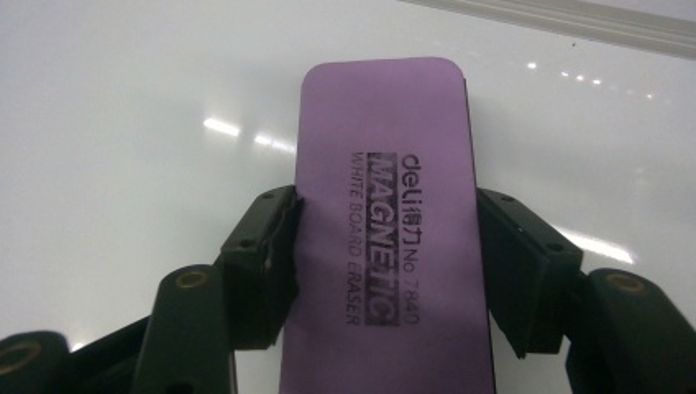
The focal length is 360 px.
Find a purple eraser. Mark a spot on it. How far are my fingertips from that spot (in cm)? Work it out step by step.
Where the fingertips would meet: pixel (375, 217), depth ≈ 11.2 cm
Purple eraser: pixel (388, 322), depth ≈ 7.7 cm
Ahead = object depth − fingertip depth = 7.7 − 11.2 = -3.5 cm
Right of the fingertips ≈ 0.0 cm
Down from the fingertips ≈ 2.1 cm
Total distance = √(ahead² + right² + down²) = √((-3.5)² + 0.0² + 2.1²) = 4.1 cm
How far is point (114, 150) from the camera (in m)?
0.14
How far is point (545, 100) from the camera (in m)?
0.14
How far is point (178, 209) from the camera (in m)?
0.13
